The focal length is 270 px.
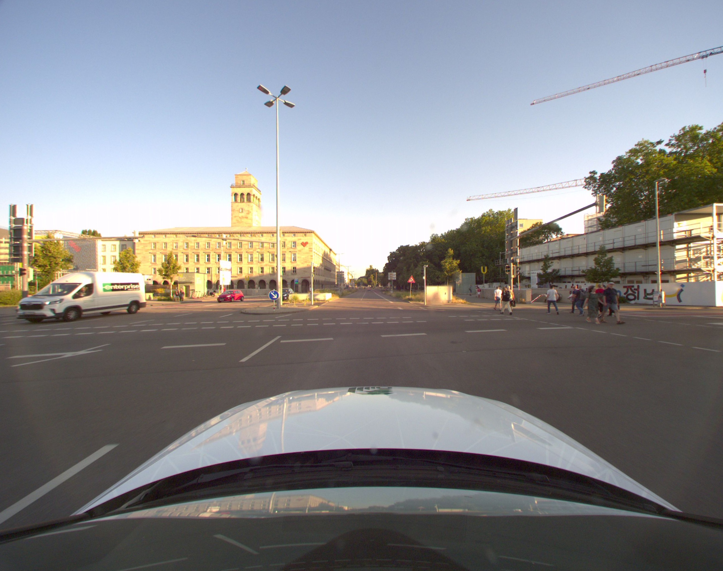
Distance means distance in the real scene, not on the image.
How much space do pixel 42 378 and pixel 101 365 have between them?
82cm

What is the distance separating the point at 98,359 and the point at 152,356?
1020mm

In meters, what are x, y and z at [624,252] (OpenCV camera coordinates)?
(29.56, -3.54, 31.00)

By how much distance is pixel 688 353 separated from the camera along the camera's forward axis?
6.02m

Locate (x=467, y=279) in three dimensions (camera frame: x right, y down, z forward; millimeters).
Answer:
(19798, -815, 53099)

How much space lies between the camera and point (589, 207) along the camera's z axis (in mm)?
13588

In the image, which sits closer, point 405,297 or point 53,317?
point 53,317

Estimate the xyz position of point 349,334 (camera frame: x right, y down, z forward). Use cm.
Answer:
(-57, 169, 923)

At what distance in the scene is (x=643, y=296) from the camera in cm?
2721

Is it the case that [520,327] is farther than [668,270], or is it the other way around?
[668,270]

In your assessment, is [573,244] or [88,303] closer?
[88,303]

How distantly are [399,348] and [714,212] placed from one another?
3872cm

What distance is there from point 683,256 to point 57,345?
145 feet

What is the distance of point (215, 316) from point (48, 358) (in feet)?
31.5

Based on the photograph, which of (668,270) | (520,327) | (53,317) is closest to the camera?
(520,327)

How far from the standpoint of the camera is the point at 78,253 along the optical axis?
116 ft

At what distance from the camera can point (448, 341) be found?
7892 mm

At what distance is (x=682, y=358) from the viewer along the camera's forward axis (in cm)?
567

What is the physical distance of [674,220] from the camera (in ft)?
85.4

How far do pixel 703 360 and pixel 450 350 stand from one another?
490cm

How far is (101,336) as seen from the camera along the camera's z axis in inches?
382

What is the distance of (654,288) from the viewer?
26.2m

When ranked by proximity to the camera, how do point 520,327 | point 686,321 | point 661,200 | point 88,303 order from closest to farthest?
point 520,327 → point 686,321 → point 88,303 → point 661,200
